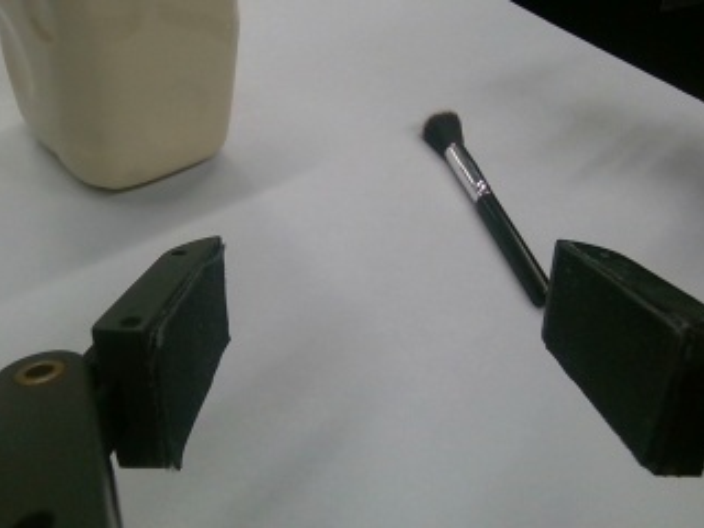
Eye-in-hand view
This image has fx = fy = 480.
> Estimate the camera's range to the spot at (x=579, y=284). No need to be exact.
4 inches
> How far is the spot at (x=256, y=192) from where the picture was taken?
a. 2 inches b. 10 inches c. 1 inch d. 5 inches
b
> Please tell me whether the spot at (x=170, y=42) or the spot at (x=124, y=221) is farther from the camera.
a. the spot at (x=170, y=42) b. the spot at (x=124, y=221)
b
